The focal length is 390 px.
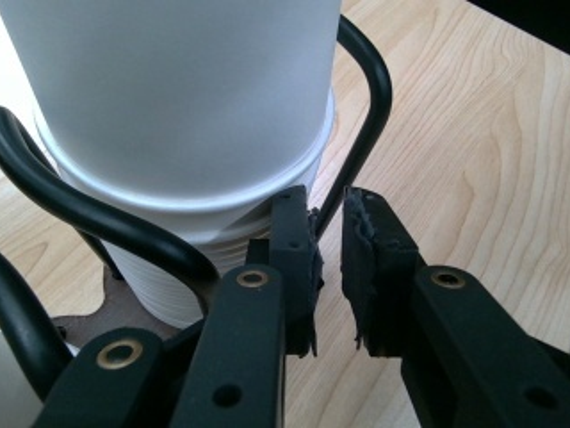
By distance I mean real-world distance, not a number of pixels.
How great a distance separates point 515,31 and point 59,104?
41.2cm

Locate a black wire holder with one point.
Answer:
(380,98)

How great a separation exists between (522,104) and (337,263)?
0.216m

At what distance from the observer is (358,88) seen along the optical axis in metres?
0.289

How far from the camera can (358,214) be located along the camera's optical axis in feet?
0.290

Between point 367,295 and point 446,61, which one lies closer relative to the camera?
point 367,295

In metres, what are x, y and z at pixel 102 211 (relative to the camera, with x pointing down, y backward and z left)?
(0.000, -0.067, 0.031)

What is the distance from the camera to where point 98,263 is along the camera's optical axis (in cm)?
19.6

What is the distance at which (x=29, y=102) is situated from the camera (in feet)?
0.789

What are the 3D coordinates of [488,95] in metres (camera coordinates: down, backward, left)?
(-0.094, -0.305, -0.162)

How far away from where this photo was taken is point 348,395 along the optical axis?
0.597 ft

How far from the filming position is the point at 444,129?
10.97 inches

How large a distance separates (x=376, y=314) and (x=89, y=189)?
0.213ft

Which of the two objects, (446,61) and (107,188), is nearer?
(107,188)

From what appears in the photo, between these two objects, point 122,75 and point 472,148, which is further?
point 472,148

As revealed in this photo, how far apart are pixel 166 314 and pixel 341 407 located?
9.1 centimetres

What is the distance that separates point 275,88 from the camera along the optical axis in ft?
0.264

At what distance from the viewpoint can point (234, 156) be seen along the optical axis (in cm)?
7.8
